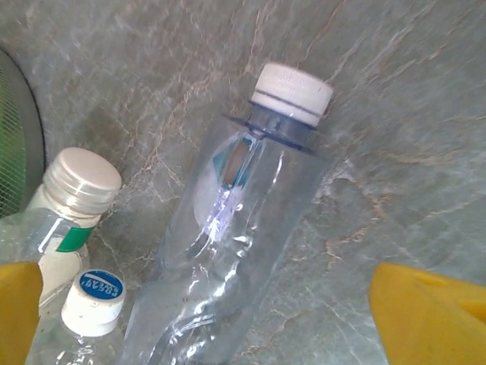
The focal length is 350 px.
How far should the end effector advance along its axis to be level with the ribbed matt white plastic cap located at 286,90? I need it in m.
The ribbed matt white plastic cap located at 286,90: 0.065m.
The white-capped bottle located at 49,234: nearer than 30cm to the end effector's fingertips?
Yes
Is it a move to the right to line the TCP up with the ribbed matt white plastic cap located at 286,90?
Yes
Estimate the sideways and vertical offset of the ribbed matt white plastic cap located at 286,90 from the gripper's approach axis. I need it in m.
The alignment correction needed for the ribbed matt white plastic cap located at 286,90 in the end effector's frame is 0.031m to the right and 0.033m up.
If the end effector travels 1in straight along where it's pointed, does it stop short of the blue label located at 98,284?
Yes
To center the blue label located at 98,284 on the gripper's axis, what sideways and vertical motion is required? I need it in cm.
The sideways and vertical offset from the gripper's axis to the blue label located at 98,284 is 5.9cm to the left and 7.6cm down.
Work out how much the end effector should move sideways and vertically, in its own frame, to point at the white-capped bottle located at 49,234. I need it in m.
Aligning the claw with the white-capped bottle located at 49,234 in the gripper's frame takes 0.089m to the left and 0.056m down.
